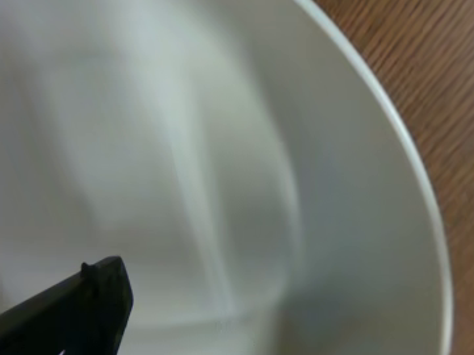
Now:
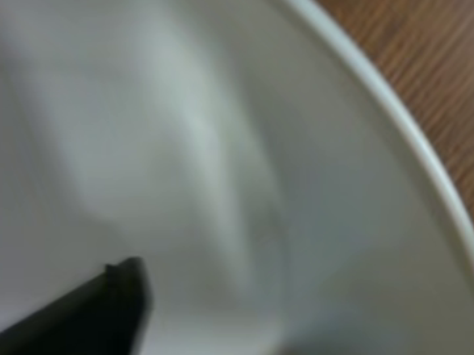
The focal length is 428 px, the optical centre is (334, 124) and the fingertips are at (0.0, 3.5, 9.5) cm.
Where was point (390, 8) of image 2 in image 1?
[372, 11]
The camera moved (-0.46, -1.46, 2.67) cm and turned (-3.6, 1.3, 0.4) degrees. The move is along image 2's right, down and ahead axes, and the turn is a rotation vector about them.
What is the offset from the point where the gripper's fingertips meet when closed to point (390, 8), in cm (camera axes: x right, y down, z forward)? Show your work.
Same point in image 1: (372, 11)
Lens distortion: small
Without the rotation = (372, 11) rotated by (3.6, -1.3, -0.4) degrees = (362, -18)
Shift in x = 362 - 390 = -28 px
Pixels from centre = 362 - 334 = 28 px
Depth = (focal length × move right - pixels from centre × move ahead) / shift = (428 × (-0.46) - 28 × 2.67) / (-28) = (-196.88 - 74.76) / (-28) = -271.64 / (-28) = 9.7 cm
Right of the camera = (x - centre x) × depth / focal length = (390 - 334) × 9.7 / 428 = 1.3 cm
Down from the camera = (y - centre y) × depth / focal length = (8 - 124) × 9.7 / 428 = -2.6 cm
From the fingertips = (right, down, depth) - fingertips = (1.3, -2.6, 9.7) - (0.0, 3.5, 9.5) = (1.3, -6.1, 0.2) cm
Is that point where the fingertips would close? no
